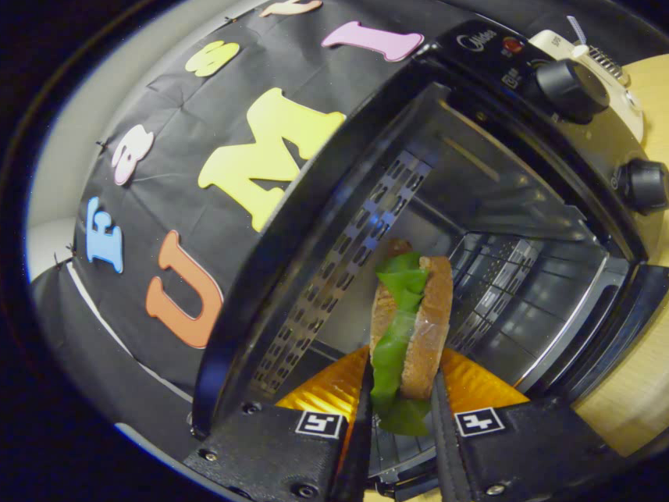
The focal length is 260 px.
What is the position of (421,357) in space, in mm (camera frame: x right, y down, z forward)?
(36, 54, 96)

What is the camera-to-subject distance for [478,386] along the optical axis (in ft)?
0.250

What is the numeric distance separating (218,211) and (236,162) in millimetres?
145

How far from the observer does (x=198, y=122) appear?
589 mm

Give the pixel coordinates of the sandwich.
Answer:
(407, 328)

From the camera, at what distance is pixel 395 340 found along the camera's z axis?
0.338ft

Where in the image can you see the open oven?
(513, 219)

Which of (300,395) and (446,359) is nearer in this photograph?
(300,395)

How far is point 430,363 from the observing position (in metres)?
0.095

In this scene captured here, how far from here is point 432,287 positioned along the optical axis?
110 millimetres

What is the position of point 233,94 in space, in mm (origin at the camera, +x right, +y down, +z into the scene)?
(-339, -515, 562)

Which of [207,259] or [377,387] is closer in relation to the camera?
[377,387]

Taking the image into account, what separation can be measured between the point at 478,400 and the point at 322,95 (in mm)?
674

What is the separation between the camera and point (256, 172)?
0.561m

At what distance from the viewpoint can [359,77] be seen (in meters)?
0.481

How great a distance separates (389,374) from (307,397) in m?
0.039

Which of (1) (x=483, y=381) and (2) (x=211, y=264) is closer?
(1) (x=483, y=381)

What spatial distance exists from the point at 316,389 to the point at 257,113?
69.1 cm

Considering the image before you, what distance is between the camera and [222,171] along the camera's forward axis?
0.582m
